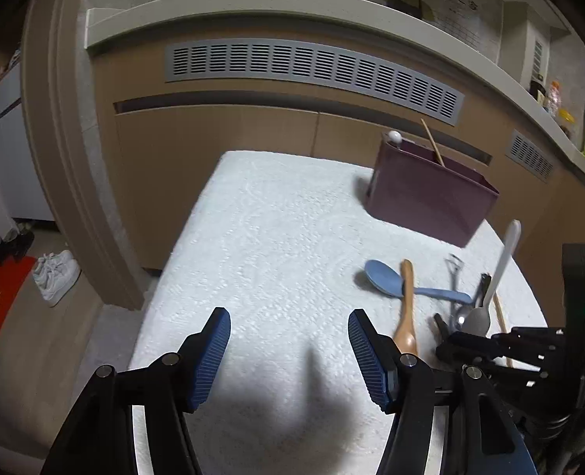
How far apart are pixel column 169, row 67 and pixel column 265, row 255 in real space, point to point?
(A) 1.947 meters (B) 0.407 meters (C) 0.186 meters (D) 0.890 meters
B
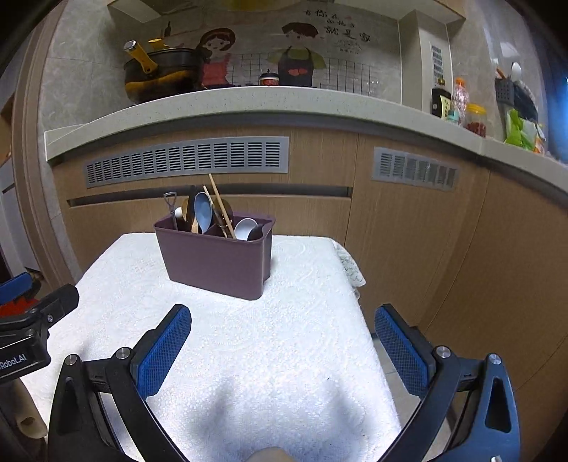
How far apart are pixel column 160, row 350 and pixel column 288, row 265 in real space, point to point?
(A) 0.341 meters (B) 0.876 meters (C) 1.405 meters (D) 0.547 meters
A
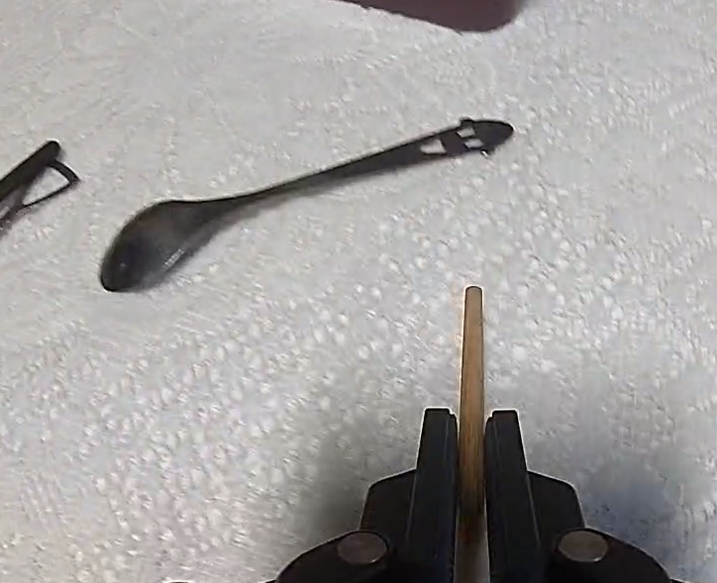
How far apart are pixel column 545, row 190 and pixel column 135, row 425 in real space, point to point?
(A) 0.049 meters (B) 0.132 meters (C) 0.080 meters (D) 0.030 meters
B
